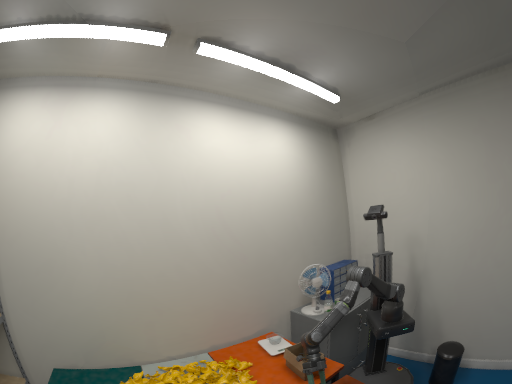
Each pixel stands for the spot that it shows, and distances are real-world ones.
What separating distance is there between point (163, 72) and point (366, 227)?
7.257 feet

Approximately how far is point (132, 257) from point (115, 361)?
0.701 meters

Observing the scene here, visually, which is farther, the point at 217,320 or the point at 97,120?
the point at 217,320

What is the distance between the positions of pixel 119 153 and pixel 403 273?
243.5 cm

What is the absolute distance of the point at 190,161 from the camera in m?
1.363

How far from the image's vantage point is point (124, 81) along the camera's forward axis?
3.813 ft

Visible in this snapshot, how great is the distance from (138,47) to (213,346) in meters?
1.907

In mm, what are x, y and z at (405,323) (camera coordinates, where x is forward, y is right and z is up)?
(933, 887, -780)

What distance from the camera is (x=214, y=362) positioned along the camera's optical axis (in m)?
1.018

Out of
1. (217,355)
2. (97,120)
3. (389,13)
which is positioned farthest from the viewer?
(217,355)

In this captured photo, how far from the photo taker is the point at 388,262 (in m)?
1.245

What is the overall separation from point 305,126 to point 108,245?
6.234 ft

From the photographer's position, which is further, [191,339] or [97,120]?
[191,339]

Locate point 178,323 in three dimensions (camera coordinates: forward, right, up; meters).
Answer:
(1.136, -0.478, -0.811)

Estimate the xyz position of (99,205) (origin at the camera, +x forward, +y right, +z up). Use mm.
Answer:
(1014, -871, -75)

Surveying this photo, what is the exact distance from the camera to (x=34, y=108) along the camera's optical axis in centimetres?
79.6

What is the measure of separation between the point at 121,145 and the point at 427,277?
2538 millimetres

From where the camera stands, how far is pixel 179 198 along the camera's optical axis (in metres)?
1.289

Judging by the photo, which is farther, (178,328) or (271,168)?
(271,168)

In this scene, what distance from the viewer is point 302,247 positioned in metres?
1.773

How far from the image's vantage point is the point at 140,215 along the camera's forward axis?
1.141 meters

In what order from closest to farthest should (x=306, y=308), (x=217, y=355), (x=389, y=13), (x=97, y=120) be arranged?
(x=389, y=13)
(x=97, y=120)
(x=217, y=355)
(x=306, y=308)

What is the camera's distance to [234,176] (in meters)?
1.525
